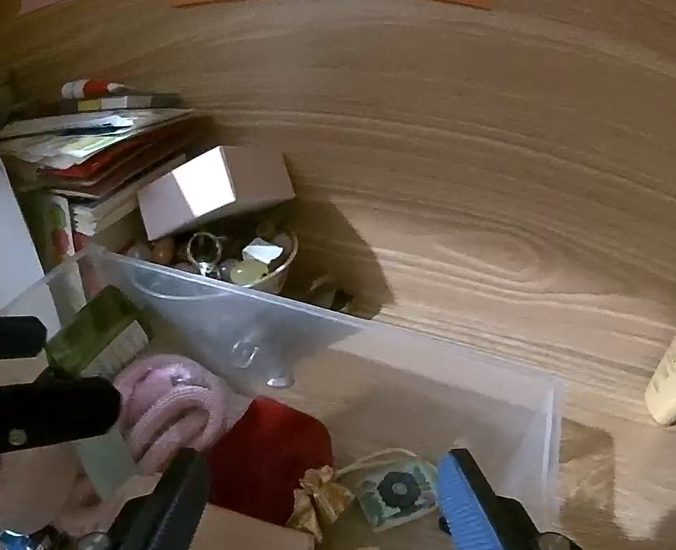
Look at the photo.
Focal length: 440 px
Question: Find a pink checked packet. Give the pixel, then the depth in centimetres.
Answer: can't see any pink checked packet

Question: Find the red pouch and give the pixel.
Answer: <271, 453>

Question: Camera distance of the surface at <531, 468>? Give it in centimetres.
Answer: 13.3 centimetres

